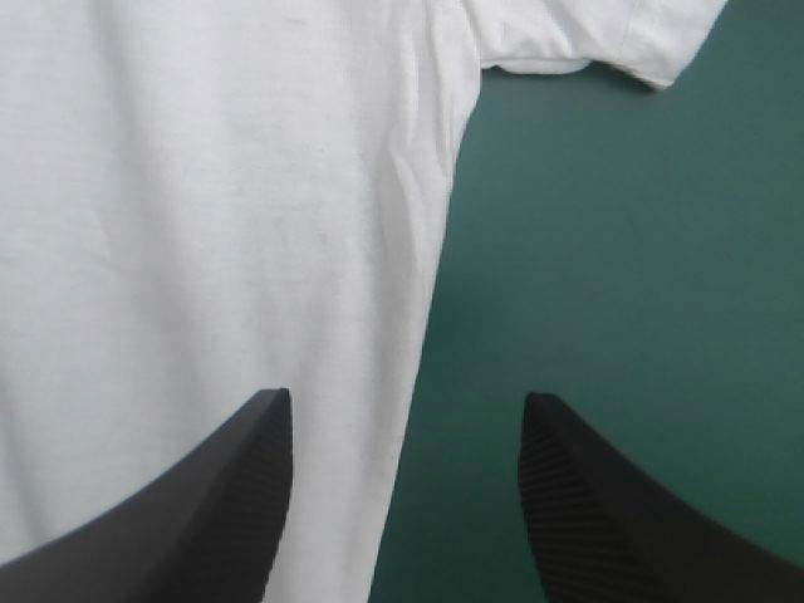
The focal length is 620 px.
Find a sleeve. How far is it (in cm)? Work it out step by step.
Location: (648, 38)
Edges: (478, 44), (701, 44)
Size in the image = 701 - 478 = 223 px
Actual size ≈ 7.2 cm
Distance from the camera = focal length × actual size / size in the image = 620 × 7.2 / 223 = 20.0 cm
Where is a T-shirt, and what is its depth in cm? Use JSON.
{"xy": [228, 172], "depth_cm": 18.7}
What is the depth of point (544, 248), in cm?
20.2
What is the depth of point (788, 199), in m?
0.208
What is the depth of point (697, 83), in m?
0.201
